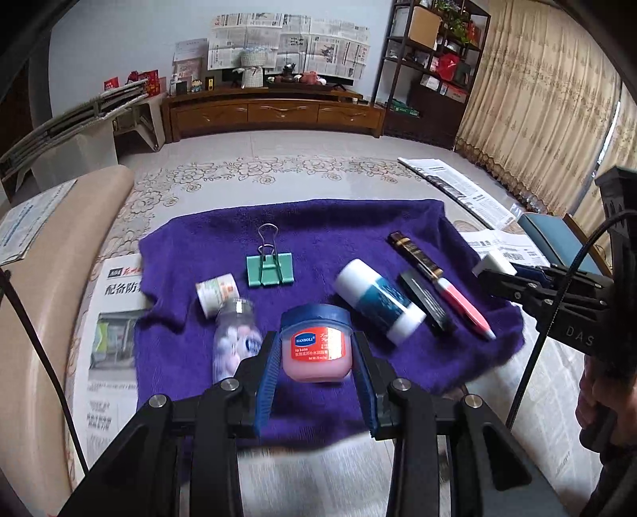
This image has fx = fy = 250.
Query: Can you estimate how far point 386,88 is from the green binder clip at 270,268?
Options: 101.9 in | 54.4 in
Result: 101.9 in
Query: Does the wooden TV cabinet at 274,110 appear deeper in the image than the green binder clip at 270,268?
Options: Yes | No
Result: Yes
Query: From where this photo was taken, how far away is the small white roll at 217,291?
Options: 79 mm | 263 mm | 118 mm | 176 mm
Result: 176 mm
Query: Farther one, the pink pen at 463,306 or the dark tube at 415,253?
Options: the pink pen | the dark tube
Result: the dark tube
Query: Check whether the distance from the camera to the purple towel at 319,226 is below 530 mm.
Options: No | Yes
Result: Yes
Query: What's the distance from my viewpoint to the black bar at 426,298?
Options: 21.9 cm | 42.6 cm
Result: 21.9 cm
